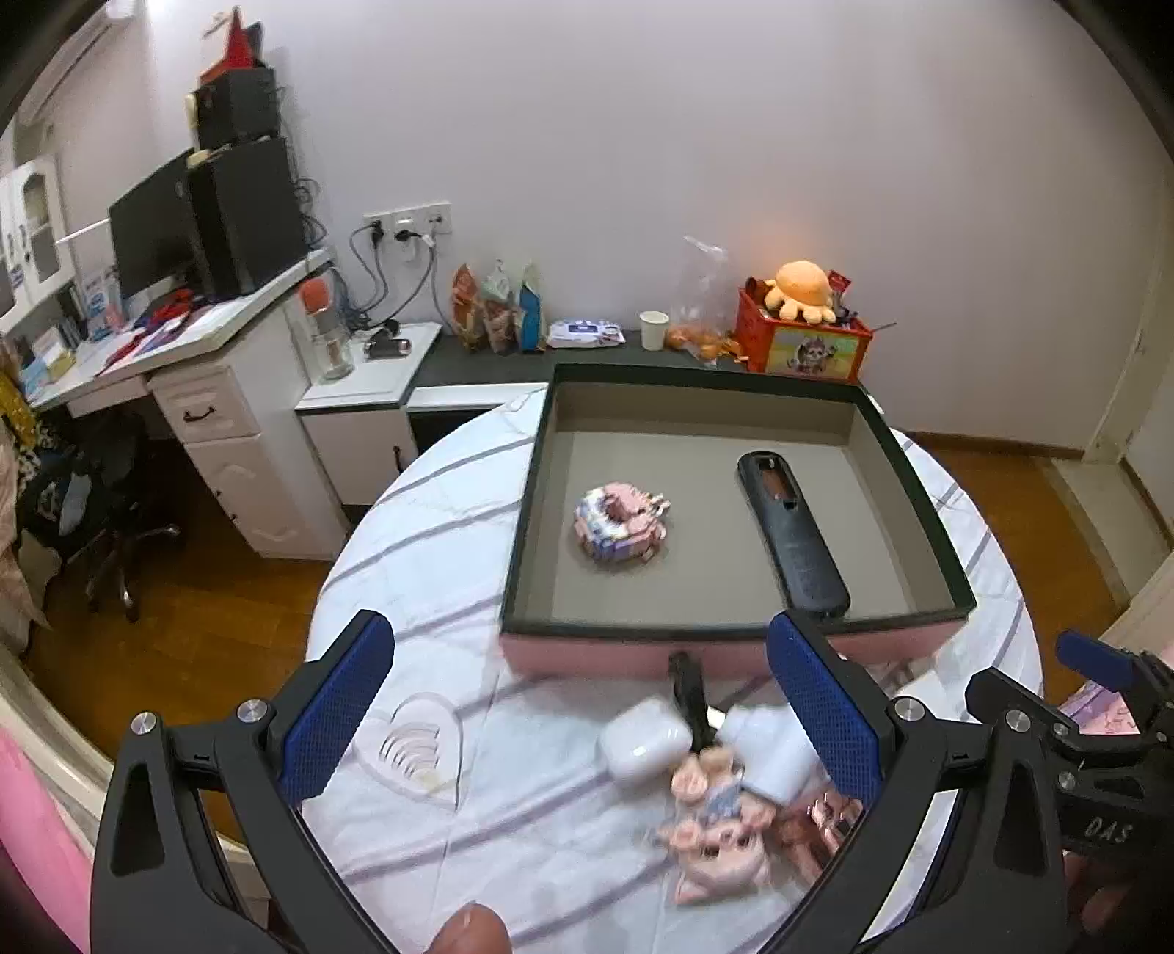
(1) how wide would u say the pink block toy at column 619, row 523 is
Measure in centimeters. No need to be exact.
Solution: 6
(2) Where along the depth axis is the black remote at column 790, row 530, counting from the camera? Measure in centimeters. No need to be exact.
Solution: 29
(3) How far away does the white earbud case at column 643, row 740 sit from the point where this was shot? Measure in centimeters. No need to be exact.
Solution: 19
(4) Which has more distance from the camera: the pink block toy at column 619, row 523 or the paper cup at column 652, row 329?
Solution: paper cup
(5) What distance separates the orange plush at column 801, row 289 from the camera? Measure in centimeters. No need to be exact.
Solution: 92
